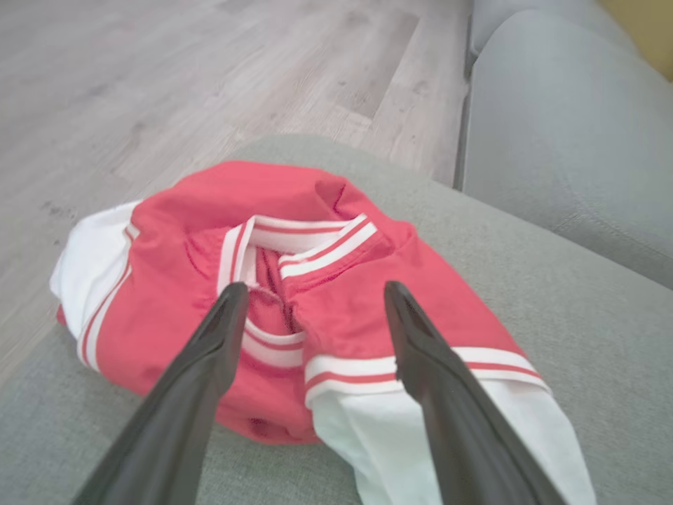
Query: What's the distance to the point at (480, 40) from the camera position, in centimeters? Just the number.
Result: 146.8
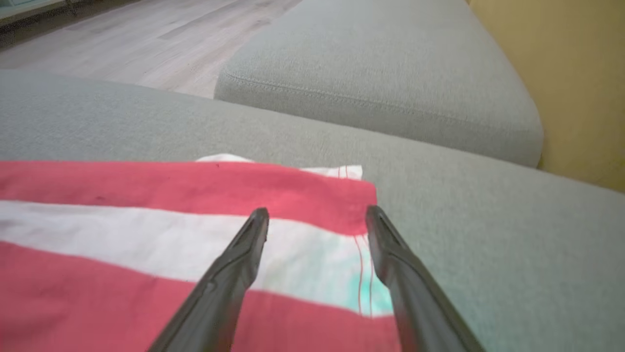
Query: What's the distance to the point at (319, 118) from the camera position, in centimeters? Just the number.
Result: 37.6
